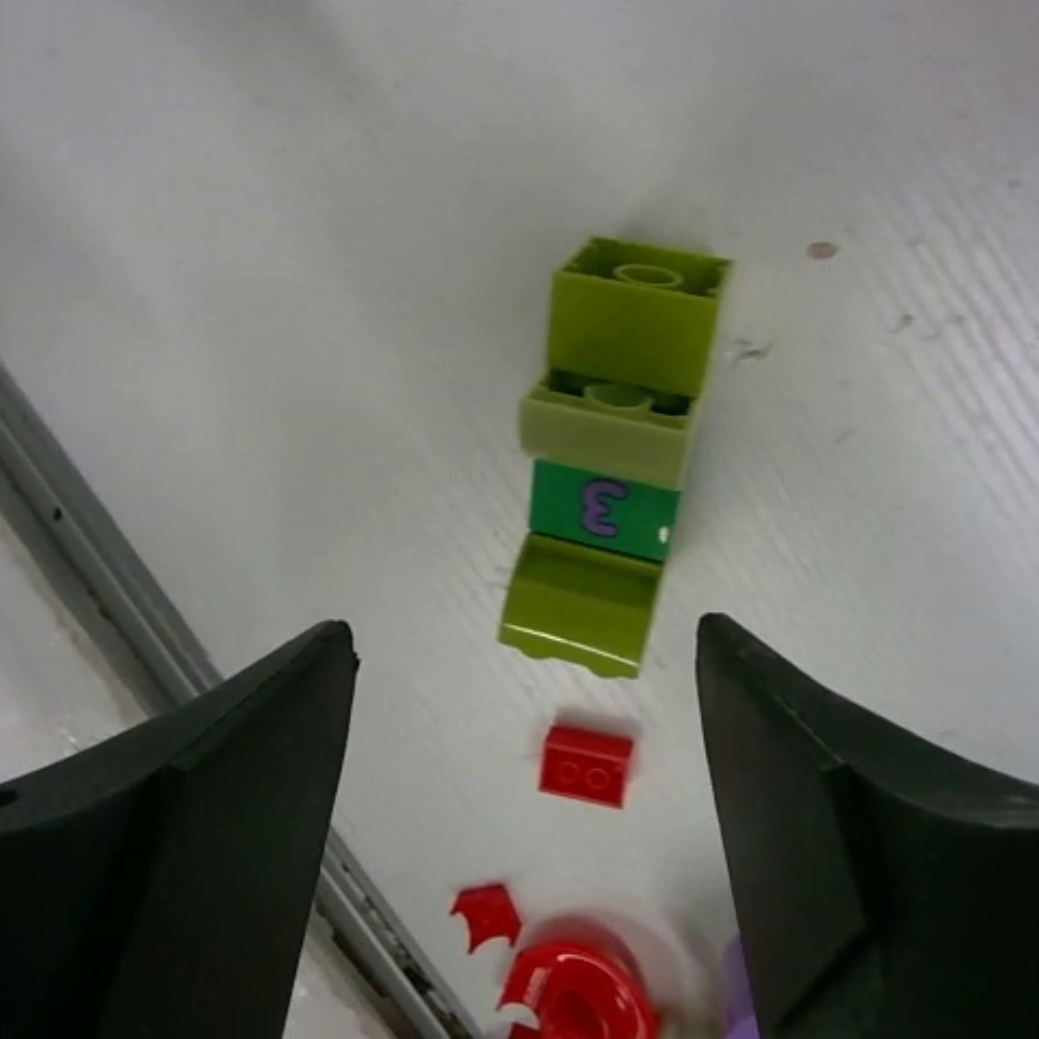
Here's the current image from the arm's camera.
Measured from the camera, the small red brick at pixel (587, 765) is 236 mm away.
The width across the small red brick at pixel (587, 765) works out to 24 mm.
